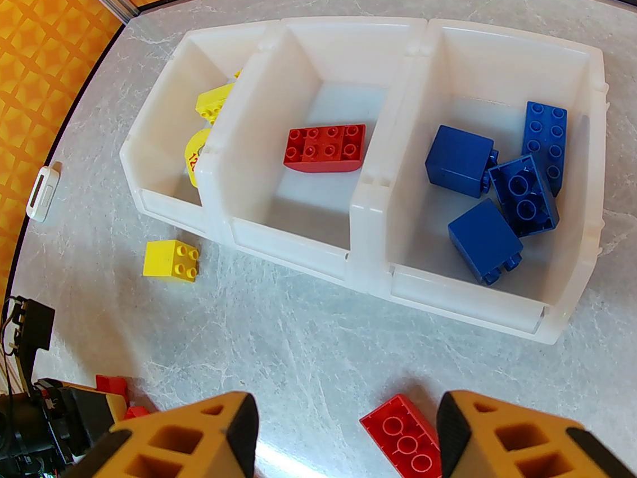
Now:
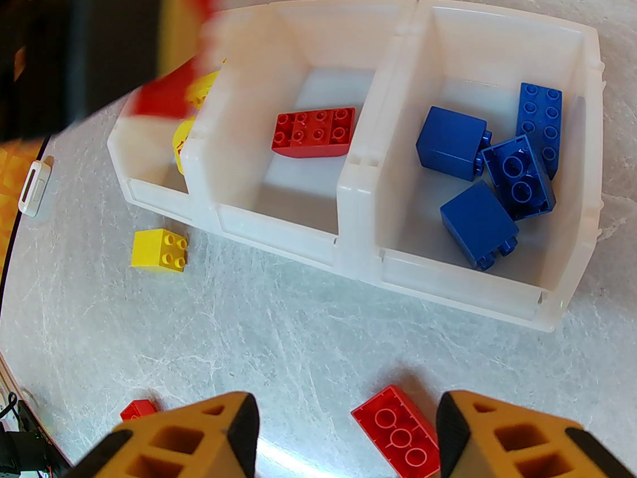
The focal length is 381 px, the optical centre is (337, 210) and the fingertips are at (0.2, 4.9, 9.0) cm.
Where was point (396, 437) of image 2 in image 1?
[403, 444]
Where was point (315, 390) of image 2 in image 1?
[324, 398]
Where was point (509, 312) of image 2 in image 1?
[513, 325]
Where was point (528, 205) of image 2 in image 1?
[532, 222]
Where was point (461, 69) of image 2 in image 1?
[469, 87]
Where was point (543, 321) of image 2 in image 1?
[545, 334]
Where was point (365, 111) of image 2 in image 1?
[377, 131]
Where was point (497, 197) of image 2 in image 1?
[503, 215]
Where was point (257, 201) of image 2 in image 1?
[269, 214]
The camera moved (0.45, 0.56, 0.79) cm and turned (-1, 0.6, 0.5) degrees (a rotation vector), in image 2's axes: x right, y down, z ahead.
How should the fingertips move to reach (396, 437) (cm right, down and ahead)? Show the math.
Match in image 1: (403, 444)
Lens distortion: small
Corrected for the turn = (403, 444) rotated by (1, -0.6, -0.5) degrees = (400, 434)
Parallax in x = 400 − 396 = 4 px, too small to triangulate
Depth ≈ 19.5 cm
Right of the camera ≈ 3.6 cm
Down from the camera ≈ 13.6 cm
From the fingertips = (right, down, depth) − fingertips = (3.6, 13.6, 19.5) − (0.2, 4.9, 9.0) = (3.4, 8.7, 10.5) cm
Would the fingertips close on that exact spot? no
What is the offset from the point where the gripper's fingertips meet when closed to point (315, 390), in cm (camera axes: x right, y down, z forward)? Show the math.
Match in image 1: (324, 398)
Lens distortion: small
Corrected for the turn = (324, 398) rotated by (1, -0.6, -0.5) degrees = (322, 390)
Parallax in x = 322 − 315 = 7 px, too small to triangulate
Depth ≈ 23.9 cm
Right of the camera ≈ -1.5 cm
Down from the camera ≈ 12.3 cm
From the fingertips = (right, down, depth) − fingertips = (-1.5, 12.3, 23.9) − (0.2, 4.9, 9.0) = (-1.7, 7.4, 14.9) cm
Would the fingertips close on that exact spot? no
